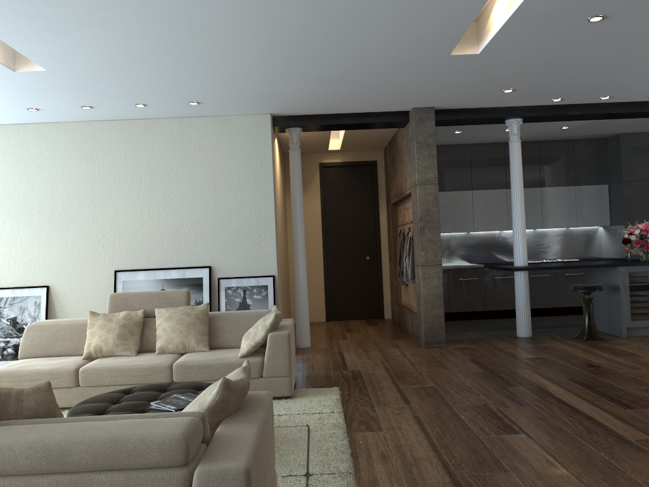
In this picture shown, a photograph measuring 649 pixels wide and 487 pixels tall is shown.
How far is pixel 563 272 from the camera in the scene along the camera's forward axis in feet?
30.6

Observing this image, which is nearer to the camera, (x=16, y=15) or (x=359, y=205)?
(x=16, y=15)

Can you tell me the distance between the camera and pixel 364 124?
739 centimetres

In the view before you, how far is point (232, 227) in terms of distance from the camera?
6966 mm

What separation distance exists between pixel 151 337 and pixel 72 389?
823 millimetres

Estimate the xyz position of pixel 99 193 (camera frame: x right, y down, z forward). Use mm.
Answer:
(-2783, -614, 6942)

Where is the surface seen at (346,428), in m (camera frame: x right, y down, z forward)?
(0.16, 1.31, 3.98)

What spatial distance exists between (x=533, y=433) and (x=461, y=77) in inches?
144

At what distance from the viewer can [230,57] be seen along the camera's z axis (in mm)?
4930

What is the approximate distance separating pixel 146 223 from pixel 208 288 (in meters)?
1.12

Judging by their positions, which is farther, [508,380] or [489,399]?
[508,380]

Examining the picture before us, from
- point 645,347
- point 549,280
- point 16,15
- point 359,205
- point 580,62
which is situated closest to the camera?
point 16,15

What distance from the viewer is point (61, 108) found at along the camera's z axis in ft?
20.8

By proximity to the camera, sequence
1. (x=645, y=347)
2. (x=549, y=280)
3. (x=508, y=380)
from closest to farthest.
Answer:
(x=508, y=380)
(x=645, y=347)
(x=549, y=280)

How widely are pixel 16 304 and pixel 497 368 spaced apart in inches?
223

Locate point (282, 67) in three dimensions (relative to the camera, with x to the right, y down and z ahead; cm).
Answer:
(-39, -165, 527)

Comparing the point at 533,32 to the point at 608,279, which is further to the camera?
the point at 608,279

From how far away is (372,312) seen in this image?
10.00 m

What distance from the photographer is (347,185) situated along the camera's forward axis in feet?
32.9

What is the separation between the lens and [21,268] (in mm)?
6911

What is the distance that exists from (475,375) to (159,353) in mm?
2987

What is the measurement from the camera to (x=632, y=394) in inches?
178

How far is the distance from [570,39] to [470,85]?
54.2 inches
